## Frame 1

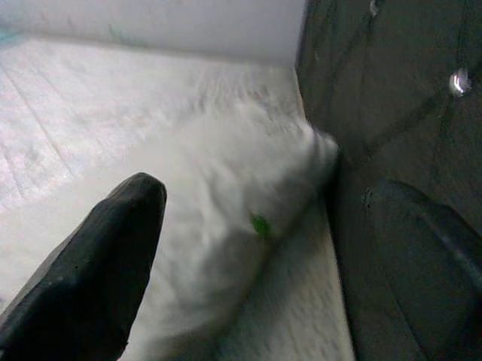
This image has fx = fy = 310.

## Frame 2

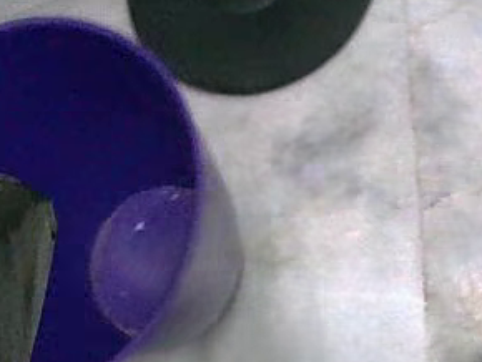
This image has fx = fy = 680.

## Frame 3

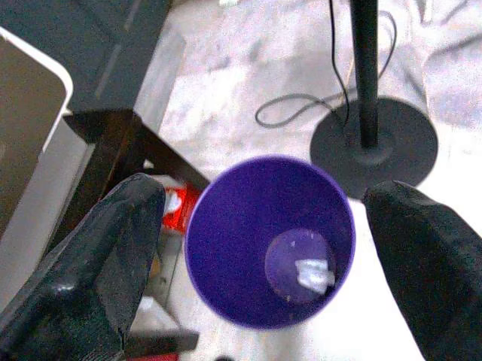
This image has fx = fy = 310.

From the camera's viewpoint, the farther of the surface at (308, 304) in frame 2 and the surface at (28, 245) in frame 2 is the surface at (308, 304) in frame 2.
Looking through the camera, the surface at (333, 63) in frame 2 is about 73.3 centimetres away.
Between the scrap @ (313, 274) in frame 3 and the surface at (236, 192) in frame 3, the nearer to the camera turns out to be the surface at (236, 192) in frame 3.
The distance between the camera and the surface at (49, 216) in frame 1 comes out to 39.0 centimetres.
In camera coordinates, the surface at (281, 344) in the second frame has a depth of 67.5 centimetres.
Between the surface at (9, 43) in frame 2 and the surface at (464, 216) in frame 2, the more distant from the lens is the surface at (464, 216) in frame 2.
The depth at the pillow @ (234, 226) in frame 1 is 38.4 centimetres.
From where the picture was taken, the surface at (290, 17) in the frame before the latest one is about 74.2 centimetres away.
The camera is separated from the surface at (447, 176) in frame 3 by 68.2 centimetres.
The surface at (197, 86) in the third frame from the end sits 106.7 centimetres from the camera.
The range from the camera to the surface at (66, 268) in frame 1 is 5.7 centimetres.
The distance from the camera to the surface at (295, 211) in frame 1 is 49.7 centimetres.
